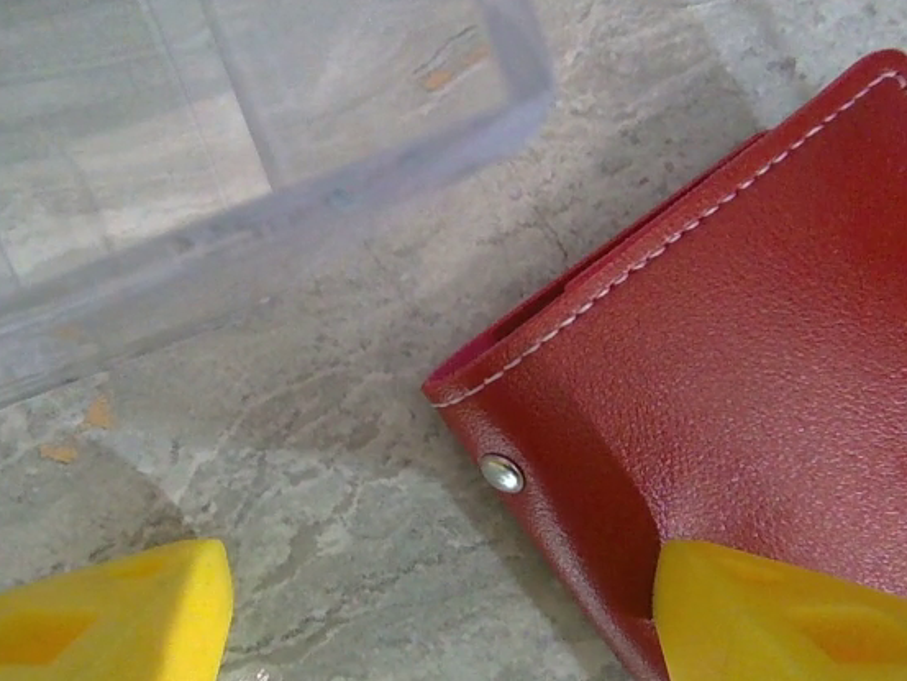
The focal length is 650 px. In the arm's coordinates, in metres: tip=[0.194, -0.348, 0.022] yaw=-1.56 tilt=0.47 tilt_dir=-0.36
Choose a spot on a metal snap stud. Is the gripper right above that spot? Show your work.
Metal snap stud: pixel (502, 473)
Spot straight below the gripper: (432, 556)
Error right in the image ≈ 0.008 m
Error up in the image ≈ 0.016 m
Image right, in the arm's axes = (cos(yaw), sin(yaw)) = (cos(-1.56), sin(-1.56)) = (0.011, -1.000)
Image up, in the arm's axes = (-sin(yaw), cos(yaw)) = (1.000, 0.011)
Move = error right × image right + error up × image up = 0.008 × (0.011, -1.000) + 0.016 × (1.000, 0.011) = (0.016, -0.008) m
Goal = tip + move = (0.194, -0.348) + (0.016, -0.008) = (0.210, -0.356) m
Distance to move = √(0.016² + (-0.008)²) = 0.018 m
Lined up (within 0.02 m)? 0.018 < 0.02, so yes
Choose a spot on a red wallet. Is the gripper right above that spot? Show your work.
Red wallet: pixel (729, 381)
Spot straight below the gripper: (432, 556)
Error right in the image ≈ 0.039 m
Error up in the image ≈ 0.029 m
Image right, in the arm's axes = (cos(yaw), sin(yaw)) = (cos(-1.56), sin(-1.56)) = (0.011, -1.000)
Image up, in the arm's axes = (-sin(yaw), cos(yaw)) = (1.000, 0.011)
Move = error right × image right + error up × image up = 0.039 × (0.011, -1.000) + 0.029 × (1.000, 0.011) = (0.029, -0.039) m
Goal = tip + move = (0.194, -0.348) + (0.029, -0.039) = (0.223, -0.387) m
Distance to move = √(0.029² + (-0.039)²) = 0.049 m
Lined up (within 0.02 m)? 0.049 ≥ 0.02, so no
